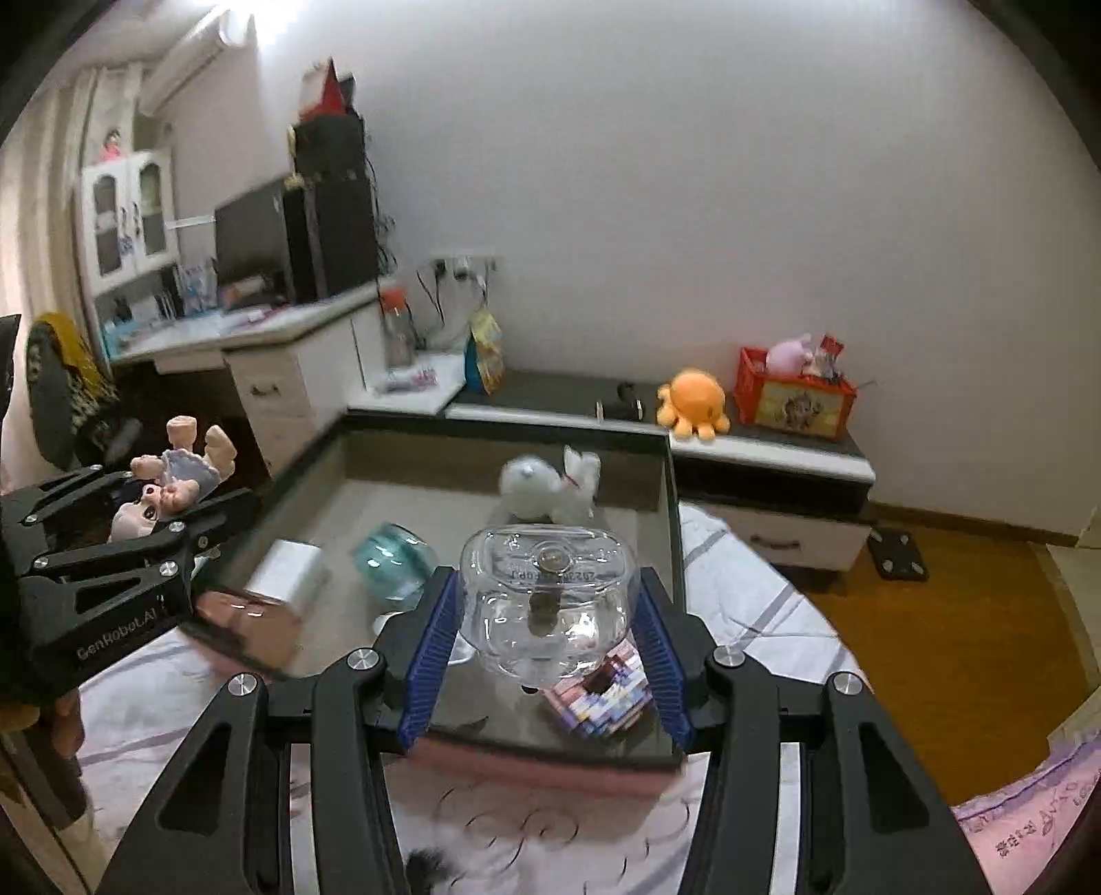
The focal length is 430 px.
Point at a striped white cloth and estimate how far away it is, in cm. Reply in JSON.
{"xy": [749, 578], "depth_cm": 25.4}
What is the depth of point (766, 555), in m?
1.030
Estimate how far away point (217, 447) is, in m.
0.144
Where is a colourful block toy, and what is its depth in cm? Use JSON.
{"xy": [606, 696], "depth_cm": 17.2}
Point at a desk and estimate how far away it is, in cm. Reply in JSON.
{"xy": [289, 359], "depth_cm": 88.8}
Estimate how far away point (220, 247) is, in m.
1.137
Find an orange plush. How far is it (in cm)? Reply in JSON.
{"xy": [691, 403], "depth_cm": 96.6}
